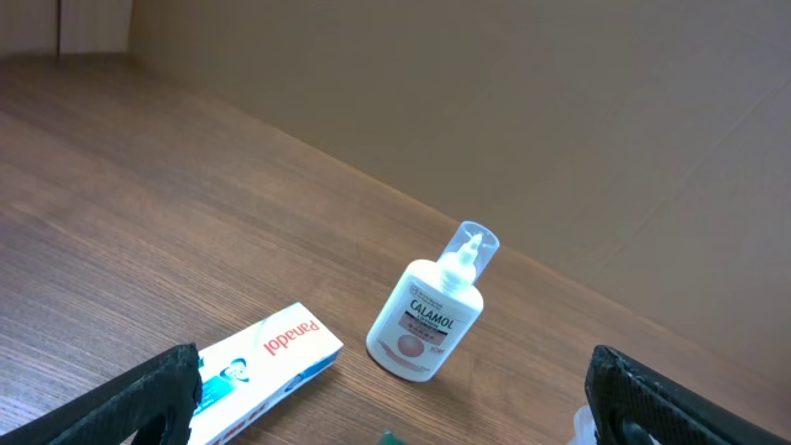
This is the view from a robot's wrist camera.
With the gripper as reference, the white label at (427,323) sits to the right.
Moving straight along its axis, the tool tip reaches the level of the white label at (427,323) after 0.16 meters.
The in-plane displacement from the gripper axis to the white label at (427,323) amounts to 0.02 meters right and 0.12 meters down.
